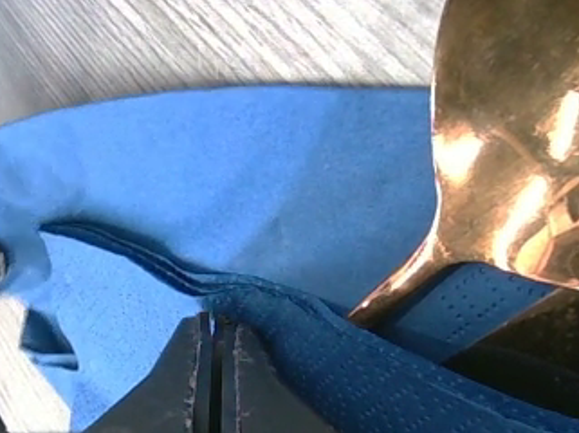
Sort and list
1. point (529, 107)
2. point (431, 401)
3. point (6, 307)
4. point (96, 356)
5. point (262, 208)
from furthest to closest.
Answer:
1. point (6, 307)
2. point (96, 356)
3. point (262, 208)
4. point (431, 401)
5. point (529, 107)

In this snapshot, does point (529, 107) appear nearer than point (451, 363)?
Yes

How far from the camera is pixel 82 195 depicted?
0.17 m

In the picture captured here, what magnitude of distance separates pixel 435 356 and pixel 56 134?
0.356 ft

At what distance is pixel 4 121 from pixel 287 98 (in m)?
0.13

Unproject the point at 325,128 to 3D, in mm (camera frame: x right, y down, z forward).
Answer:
(5, -14, 113)

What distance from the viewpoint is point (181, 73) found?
0.459ft

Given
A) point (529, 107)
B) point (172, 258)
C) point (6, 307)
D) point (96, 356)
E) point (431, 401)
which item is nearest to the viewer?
point (529, 107)

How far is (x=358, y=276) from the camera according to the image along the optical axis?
4.63 inches

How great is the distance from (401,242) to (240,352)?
0.106 feet

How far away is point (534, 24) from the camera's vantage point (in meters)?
0.08

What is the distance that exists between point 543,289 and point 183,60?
0.08 metres

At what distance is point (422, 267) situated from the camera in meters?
0.10

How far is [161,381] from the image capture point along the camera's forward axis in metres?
0.10

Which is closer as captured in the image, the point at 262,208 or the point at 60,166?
the point at 262,208

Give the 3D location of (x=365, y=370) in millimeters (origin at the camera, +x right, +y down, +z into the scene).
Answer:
(12, 25, 113)

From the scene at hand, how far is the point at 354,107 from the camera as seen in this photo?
0.11 m

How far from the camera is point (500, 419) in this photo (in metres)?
0.10

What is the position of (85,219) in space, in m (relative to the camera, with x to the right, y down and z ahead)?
(-0.052, 0.001, 0.177)

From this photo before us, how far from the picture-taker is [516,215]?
0.09 m

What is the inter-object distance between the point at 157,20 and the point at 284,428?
3.50 inches

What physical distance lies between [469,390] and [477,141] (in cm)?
3.6

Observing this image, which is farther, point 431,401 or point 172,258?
point 172,258
